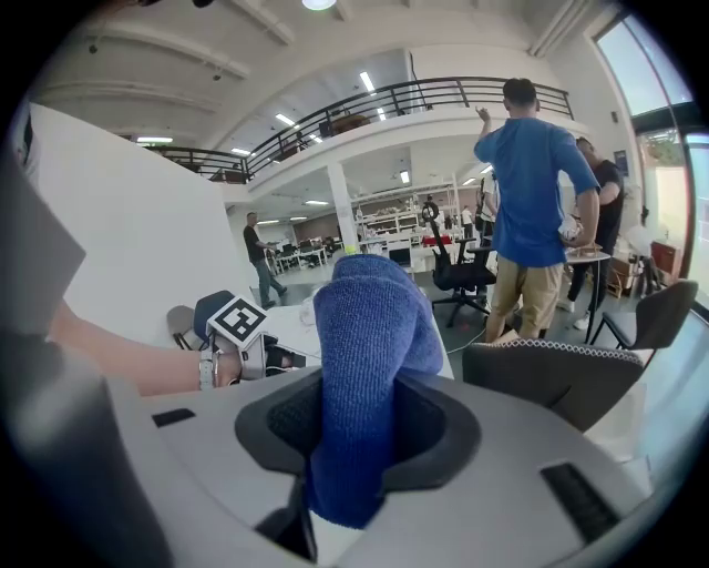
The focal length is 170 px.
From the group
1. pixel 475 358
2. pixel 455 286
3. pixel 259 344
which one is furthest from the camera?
pixel 455 286

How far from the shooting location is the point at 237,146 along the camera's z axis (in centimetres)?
438.1

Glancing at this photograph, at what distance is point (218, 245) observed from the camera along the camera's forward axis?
1640 mm

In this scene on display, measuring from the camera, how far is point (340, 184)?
2.78 meters

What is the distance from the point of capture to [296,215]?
5.74 m

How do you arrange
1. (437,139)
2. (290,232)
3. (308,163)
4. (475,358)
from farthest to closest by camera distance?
(290,232) → (308,163) → (437,139) → (475,358)

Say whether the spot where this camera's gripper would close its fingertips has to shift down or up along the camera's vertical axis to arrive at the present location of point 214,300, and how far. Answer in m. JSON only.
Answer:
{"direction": "down", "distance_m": 0.072}

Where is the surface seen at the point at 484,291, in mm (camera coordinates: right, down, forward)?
(1561, 95, 1777)

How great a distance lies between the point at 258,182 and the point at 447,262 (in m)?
4.04

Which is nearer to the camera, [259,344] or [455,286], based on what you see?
[259,344]

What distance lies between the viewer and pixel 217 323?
0.17 meters

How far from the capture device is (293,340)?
0.47 meters

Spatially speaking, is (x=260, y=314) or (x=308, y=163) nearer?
(x=260, y=314)

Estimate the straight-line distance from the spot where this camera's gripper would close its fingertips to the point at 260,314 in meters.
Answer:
0.17

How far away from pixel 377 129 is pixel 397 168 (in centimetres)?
187.3

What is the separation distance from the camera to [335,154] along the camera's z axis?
2.56 meters

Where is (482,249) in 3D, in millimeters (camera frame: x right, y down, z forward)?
(966, -269, 1113)

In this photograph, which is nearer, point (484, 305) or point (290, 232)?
point (484, 305)

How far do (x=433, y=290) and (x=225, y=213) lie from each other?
298.0 centimetres

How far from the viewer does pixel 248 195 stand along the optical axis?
11.039 ft

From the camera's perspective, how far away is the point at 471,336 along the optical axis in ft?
4.08

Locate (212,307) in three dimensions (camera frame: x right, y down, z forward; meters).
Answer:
(-1.080, 0.180, 0.996)

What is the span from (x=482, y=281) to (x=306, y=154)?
11.248 feet

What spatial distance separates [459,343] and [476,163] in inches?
187.14

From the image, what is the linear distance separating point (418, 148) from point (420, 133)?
0.47 metres

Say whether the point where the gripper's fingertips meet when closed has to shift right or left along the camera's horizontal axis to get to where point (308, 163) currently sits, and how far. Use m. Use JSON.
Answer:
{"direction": "left", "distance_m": 0.947}

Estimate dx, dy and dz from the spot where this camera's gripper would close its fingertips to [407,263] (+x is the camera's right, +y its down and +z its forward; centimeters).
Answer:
(67.5, -32.8, 211.7)
